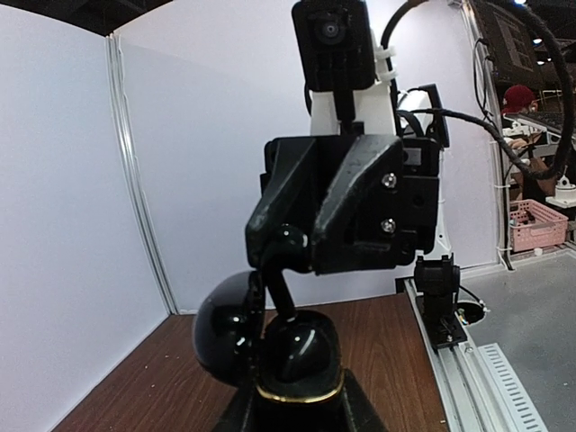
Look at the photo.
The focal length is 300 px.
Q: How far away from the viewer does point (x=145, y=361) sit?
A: Looks like 24.4 inches.
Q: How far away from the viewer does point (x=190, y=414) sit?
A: Looks like 17.2 inches.
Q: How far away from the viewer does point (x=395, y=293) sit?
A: Looks like 28.4 inches.
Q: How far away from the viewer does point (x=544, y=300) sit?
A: Looks like 19.1 inches.
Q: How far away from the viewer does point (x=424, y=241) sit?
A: Looks like 6.0 inches.
